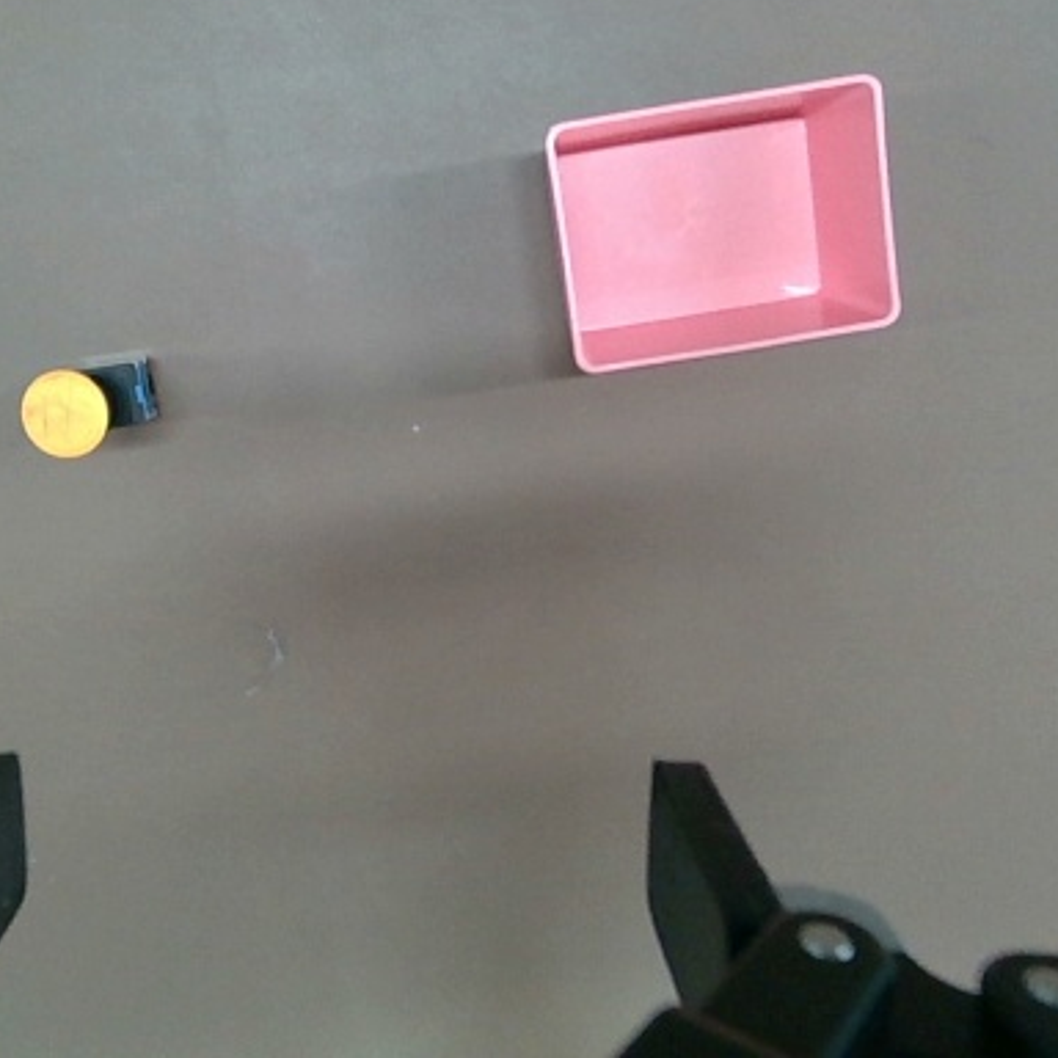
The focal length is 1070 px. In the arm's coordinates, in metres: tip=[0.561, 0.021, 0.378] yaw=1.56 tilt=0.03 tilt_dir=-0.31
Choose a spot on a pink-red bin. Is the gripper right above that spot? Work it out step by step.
Pink-red bin: at (720, 232)
Where the gripper would land: (394, 412)
Gap right in the image: about 0.162 m
Gap up in the image: about 0.089 m
Image right, in the arm's axes = (cos(yaw), sin(yaw)) = (cos(1.56), sin(1.56)) = (0.011, 1.000)
Image up, in the arm's axes = (-sin(yaw), cos(yaw)) = (-1.000, 0.011)
Move = gap right * image right + gap up * image up = 0.162 * (0.011, 1.000) + 0.089 * (-1.000, 0.011) = (-0.087, 0.163) m
Goal = tip + move = (0.561, 0.021) + (-0.087, 0.163) = (0.474, 0.184) m
Distance to move = sqrt((-0.087)^2 + 0.163^2) = 0.185 m
Lined up (within 0.02 m)? 0.185 >= 0.02, so no
